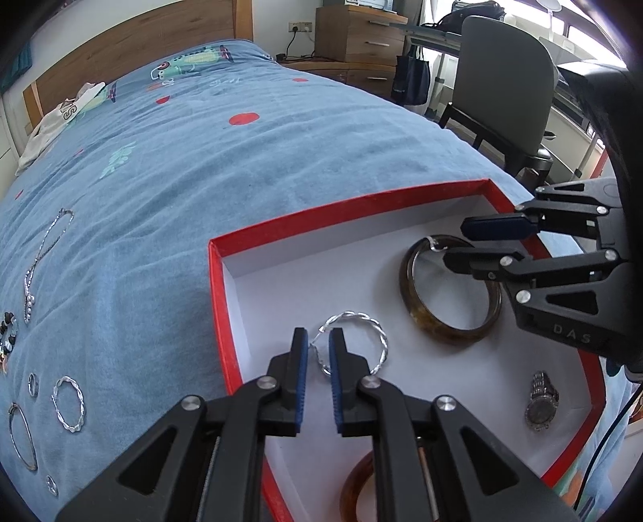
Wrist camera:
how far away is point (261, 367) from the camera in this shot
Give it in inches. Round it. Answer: Somewhere near 5 inches.
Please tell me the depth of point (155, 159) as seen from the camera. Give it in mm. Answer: Its depth is about 227 millimetres.
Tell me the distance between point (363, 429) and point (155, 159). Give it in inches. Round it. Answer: About 13 inches, straight-line.
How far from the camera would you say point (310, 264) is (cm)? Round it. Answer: I'd say 15 centimetres.
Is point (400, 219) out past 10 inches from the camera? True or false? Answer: false
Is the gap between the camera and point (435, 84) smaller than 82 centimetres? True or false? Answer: false
